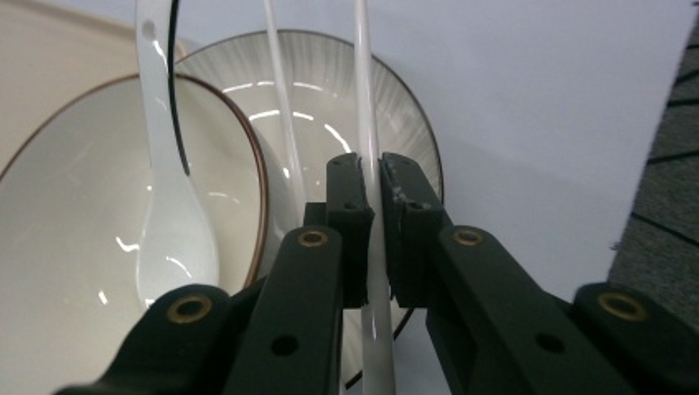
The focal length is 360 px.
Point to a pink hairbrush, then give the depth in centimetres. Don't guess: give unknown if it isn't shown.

unknown

At which pixel can you see a spoon, and how far away, in centimetres? Don't guess: give unknown if it isn't shown.

(170, 223), 15 cm

Find the distance between point (660, 111) and the camera. [centimetres] Roughly is fine.

About 15 cm from the camera.

which is deeper point (236, 150) or point (698, 247)

Point (698, 247) is farther.

